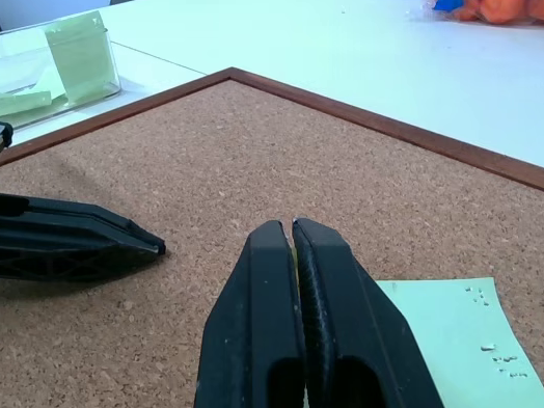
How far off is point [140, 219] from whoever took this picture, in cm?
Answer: 19.8 centimetres
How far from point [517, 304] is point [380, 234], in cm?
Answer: 5.7 centimetres
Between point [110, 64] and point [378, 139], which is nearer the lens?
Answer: point [378, 139]
